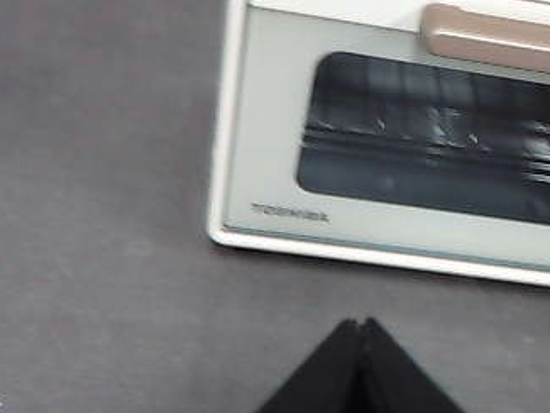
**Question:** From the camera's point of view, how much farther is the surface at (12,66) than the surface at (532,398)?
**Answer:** 16.2 centimeters

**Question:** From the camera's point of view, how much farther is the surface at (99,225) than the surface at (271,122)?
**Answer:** 9.5 centimeters

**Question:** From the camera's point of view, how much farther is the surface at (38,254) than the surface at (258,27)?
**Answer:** 11.0 centimeters

